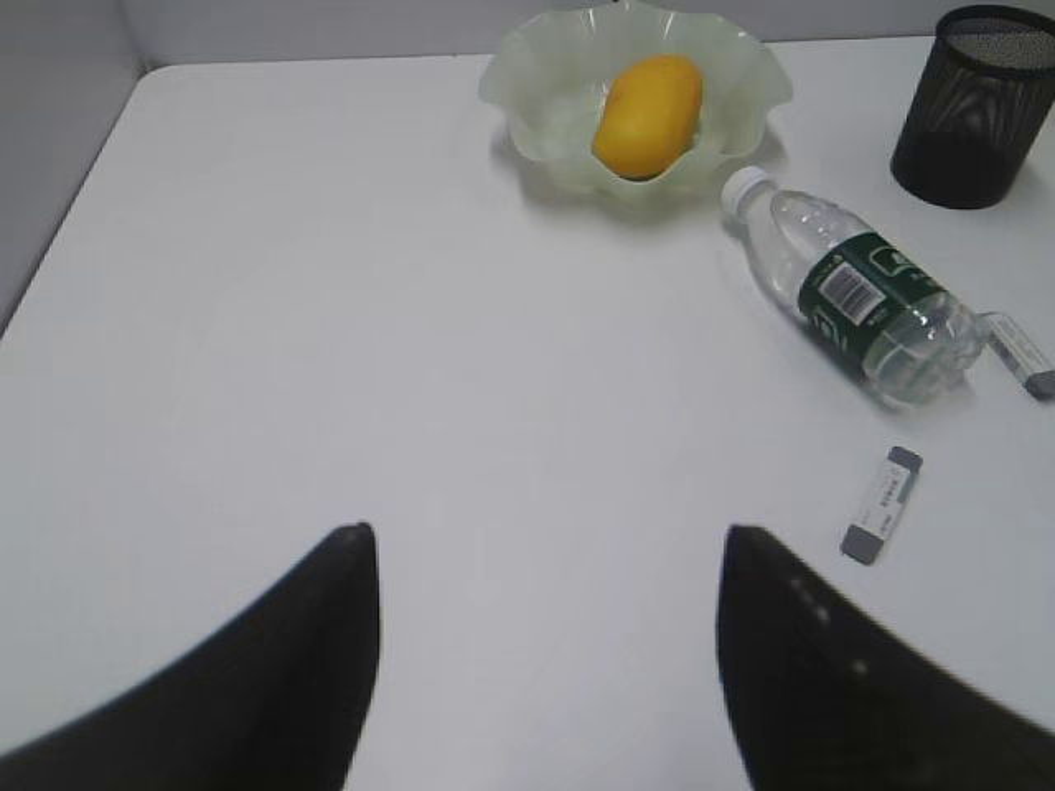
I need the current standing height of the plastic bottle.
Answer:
It stands 5.6 centimeters high.
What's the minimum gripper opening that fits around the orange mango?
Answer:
Close to 6.5 centimeters.
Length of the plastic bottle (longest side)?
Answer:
About 17.7 centimeters, I think.
